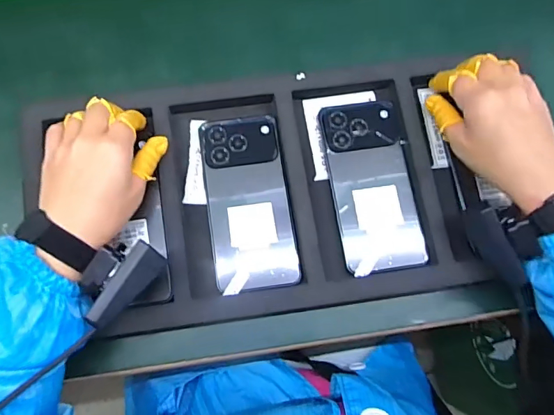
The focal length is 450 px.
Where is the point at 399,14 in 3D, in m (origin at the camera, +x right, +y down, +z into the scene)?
(0.126, -0.200, 0.479)

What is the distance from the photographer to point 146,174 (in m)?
0.38

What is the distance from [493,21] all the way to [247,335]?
39.8 cm

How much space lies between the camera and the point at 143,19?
1.594 feet

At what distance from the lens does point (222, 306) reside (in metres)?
0.39

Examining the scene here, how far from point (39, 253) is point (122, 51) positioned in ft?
0.81

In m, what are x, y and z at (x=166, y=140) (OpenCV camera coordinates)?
(-0.098, -0.059, 0.395)

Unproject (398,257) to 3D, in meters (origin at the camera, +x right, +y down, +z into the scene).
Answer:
(0.107, 0.045, 0.410)

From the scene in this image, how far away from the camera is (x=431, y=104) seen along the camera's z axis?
0.43 meters

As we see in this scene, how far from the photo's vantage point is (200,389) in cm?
49.1

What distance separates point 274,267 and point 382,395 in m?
0.13

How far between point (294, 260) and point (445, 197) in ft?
0.52

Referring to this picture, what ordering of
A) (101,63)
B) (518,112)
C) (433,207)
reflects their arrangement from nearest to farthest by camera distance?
1. (518,112)
2. (433,207)
3. (101,63)

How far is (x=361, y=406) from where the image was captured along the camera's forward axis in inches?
12.38

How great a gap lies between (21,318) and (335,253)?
25.5cm

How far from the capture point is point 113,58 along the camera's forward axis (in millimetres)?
460

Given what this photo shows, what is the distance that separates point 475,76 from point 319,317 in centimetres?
25.0

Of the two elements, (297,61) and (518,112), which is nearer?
(518,112)

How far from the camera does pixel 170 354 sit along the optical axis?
1.330 ft

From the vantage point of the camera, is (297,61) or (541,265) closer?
(541,265)

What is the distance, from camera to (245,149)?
0.42 metres

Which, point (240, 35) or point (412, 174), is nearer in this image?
point (412, 174)

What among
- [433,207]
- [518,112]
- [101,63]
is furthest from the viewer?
[101,63]
